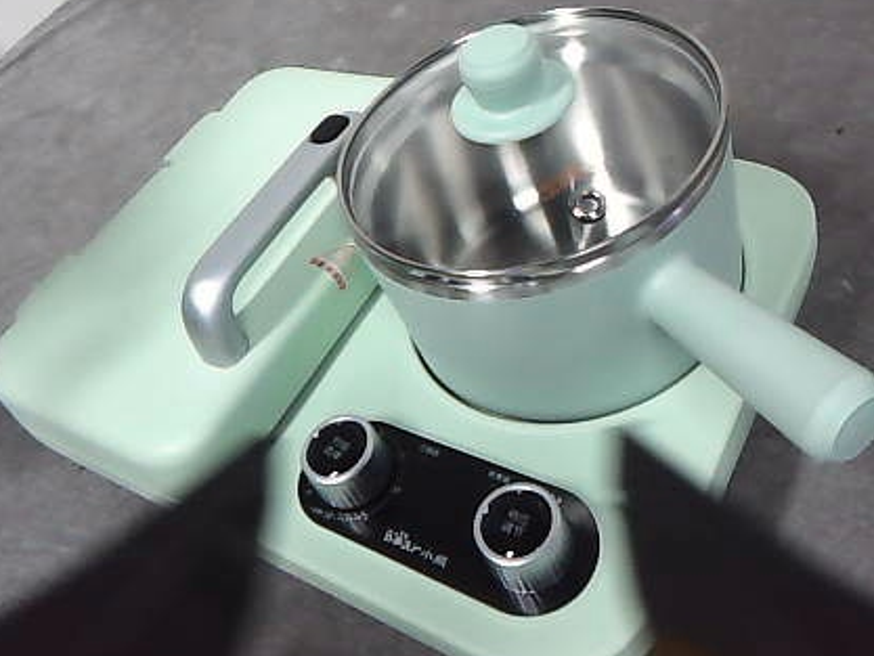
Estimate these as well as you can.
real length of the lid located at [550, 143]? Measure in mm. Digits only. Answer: 156
